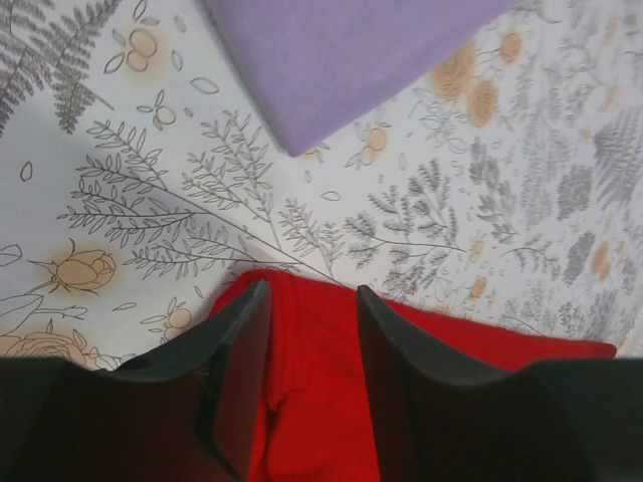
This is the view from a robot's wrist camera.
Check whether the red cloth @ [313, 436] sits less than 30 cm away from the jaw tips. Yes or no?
Yes

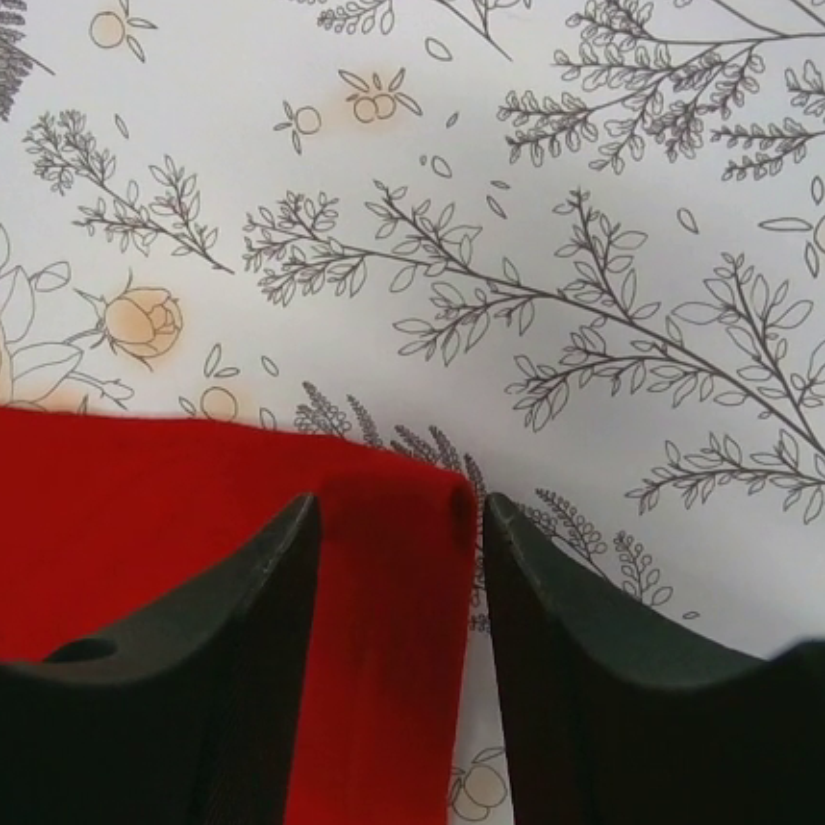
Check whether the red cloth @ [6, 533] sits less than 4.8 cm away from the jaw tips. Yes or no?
No

